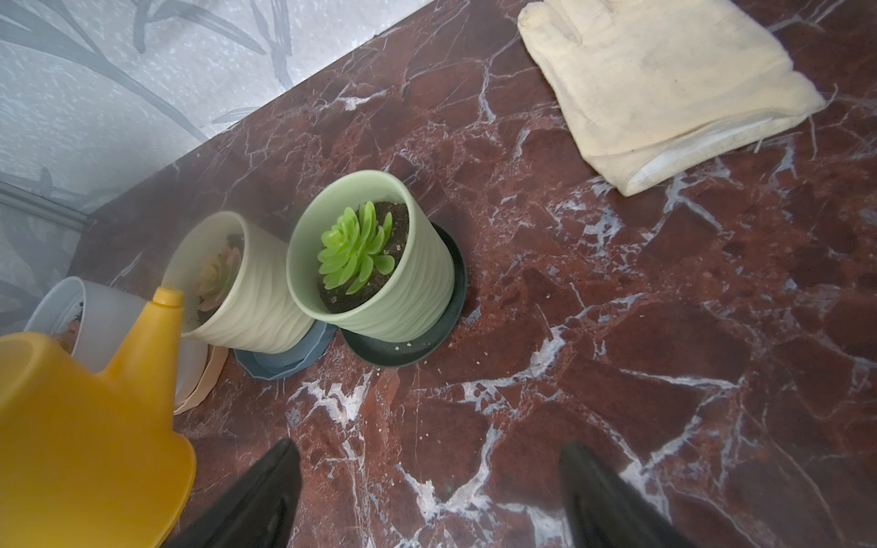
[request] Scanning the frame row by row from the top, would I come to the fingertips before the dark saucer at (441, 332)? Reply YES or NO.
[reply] NO.
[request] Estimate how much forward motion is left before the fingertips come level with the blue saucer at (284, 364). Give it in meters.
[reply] 0.175 m.
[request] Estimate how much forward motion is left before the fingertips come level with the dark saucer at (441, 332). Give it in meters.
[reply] 0.143 m.
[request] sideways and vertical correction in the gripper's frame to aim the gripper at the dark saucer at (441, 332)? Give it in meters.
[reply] Right: 0.009 m, down: 0.062 m.
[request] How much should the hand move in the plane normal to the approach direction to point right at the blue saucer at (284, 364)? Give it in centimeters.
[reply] Left: 14.6 cm, down: 12.3 cm.
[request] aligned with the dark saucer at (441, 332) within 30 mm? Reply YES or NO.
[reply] NO.
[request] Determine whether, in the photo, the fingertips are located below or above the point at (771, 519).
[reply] Above.
